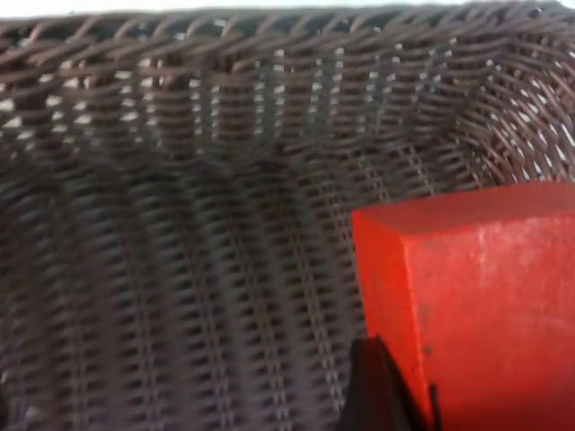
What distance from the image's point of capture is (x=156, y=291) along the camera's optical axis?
0.205 metres

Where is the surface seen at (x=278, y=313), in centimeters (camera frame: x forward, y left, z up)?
(21.4, 0.5, -3.4)

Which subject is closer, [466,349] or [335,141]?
[466,349]

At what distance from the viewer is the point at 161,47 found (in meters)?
0.173

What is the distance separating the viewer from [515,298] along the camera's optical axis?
3.69 inches

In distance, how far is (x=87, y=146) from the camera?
0.190 metres

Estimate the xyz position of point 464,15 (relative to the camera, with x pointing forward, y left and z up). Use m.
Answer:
(0.213, -0.067, 0.080)

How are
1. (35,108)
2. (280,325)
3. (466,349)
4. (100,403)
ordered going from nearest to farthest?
(466,349), (35,108), (100,403), (280,325)

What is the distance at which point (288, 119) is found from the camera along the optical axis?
209 millimetres

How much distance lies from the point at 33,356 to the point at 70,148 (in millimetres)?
72

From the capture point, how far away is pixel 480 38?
0.213 meters

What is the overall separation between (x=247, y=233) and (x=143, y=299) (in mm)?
48

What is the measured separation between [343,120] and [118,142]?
0.086 meters

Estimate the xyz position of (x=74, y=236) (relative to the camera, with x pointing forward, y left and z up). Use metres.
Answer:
(0.202, 0.079, -0.004)

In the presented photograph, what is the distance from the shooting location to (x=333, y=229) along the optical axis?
23.1 centimetres

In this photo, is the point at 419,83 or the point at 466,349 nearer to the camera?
the point at 466,349

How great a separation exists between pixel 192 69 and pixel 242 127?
0.110 ft

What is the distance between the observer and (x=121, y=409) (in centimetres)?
19.1

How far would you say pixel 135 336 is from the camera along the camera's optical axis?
0.199m

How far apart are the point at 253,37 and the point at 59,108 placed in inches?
2.57

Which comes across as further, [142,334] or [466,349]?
[142,334]

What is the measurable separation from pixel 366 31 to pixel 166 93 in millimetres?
73

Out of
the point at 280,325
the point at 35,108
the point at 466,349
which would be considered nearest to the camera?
the point at 466,349
